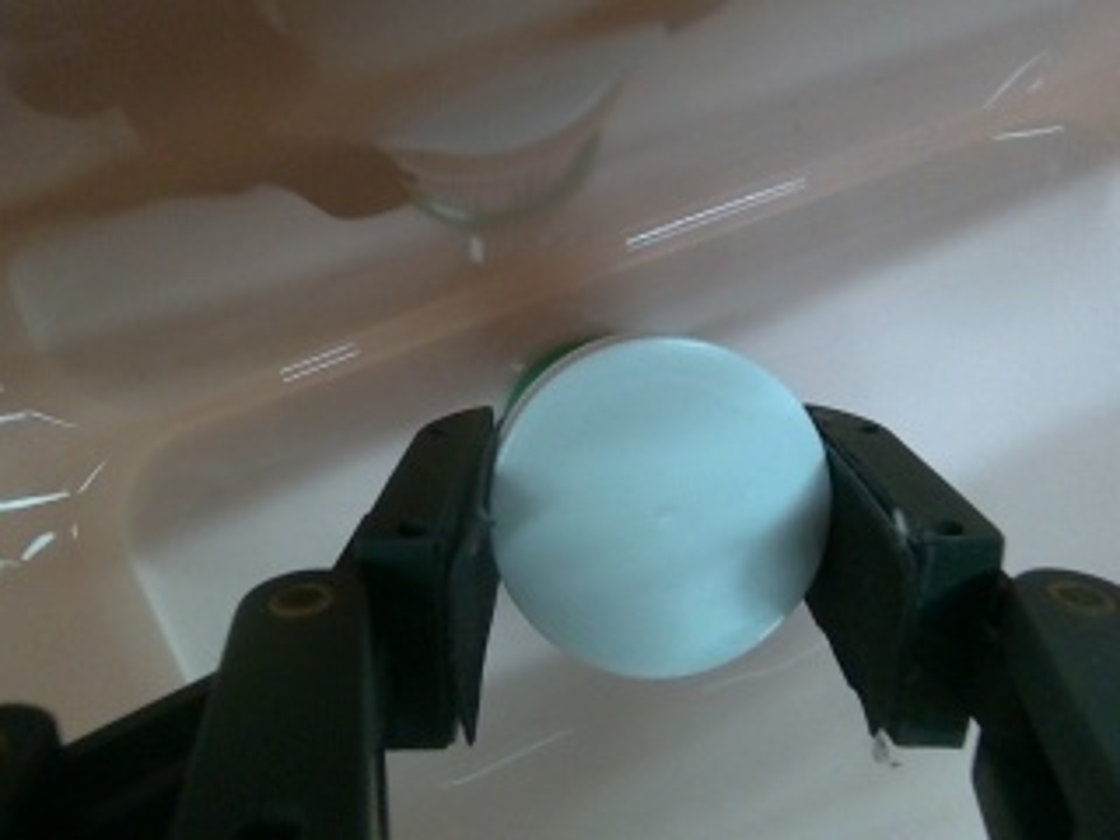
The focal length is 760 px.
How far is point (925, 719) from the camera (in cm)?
7.6
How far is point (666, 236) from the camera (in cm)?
14.0
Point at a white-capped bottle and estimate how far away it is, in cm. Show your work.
Position in the image: (656, 502)
Endpoints: (491, 507), (831, 507)
Span in pixels = 831 − 491 = 340 px
True span ≈ 4.0 cm
Distance from the camera = focal length × true span / span in pixels = 760 × 4.0 / 340 = 8.9 cm
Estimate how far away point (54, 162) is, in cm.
12.6
